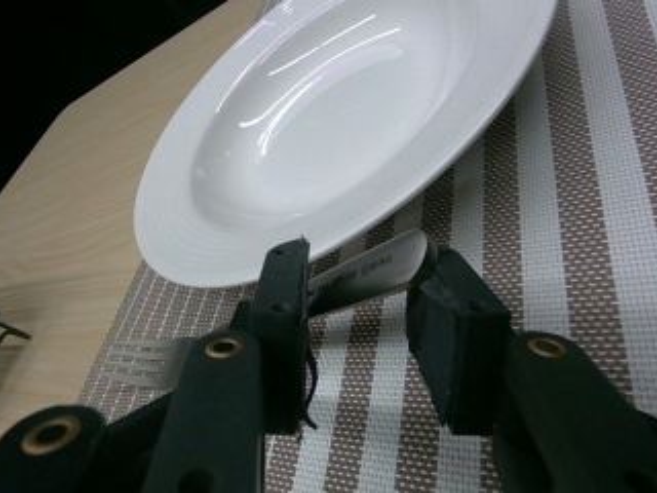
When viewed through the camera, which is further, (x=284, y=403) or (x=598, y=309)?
(x=598, y=309)

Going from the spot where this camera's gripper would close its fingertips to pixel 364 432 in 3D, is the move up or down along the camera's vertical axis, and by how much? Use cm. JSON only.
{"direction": "down", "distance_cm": 4.9}

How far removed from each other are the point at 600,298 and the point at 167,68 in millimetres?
494

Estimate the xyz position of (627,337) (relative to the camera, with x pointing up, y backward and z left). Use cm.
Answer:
(-2.3, -11.3, -7.5)

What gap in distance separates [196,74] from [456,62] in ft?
1.021

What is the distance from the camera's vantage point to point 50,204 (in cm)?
45.9

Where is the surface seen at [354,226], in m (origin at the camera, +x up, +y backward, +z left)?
(0.006, -0.131, -0.007)

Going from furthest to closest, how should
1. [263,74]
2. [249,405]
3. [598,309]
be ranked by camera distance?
[263,74]
[598,309]
[249,405]

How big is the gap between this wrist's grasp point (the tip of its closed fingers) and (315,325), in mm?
64

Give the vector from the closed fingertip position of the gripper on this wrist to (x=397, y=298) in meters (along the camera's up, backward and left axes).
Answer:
(-0.010, -0.045, -0.018)

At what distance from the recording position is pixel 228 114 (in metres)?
0.261

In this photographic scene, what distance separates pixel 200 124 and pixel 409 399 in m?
0.197

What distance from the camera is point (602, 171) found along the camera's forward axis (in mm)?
141

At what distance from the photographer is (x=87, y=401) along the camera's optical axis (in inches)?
8.80

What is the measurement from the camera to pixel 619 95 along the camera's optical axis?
0.153m

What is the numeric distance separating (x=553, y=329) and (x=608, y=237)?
0.032 metres

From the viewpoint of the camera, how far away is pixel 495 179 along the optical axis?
0.162 metres

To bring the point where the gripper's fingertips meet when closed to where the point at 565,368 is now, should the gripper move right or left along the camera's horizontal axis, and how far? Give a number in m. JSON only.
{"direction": "right", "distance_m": 0.028}

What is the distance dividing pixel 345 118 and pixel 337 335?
0.117 m

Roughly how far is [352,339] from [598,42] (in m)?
0.147

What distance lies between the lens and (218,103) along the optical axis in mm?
262

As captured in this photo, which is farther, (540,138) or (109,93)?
(109,93)

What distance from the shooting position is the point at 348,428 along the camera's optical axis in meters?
0.141

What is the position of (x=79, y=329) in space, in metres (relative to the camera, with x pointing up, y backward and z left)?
(-0.052, -0.273, 0.156)

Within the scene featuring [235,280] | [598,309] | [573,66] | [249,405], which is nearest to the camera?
[249,405]

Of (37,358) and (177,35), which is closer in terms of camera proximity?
(37,358)

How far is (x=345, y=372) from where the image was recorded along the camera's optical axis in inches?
6.01
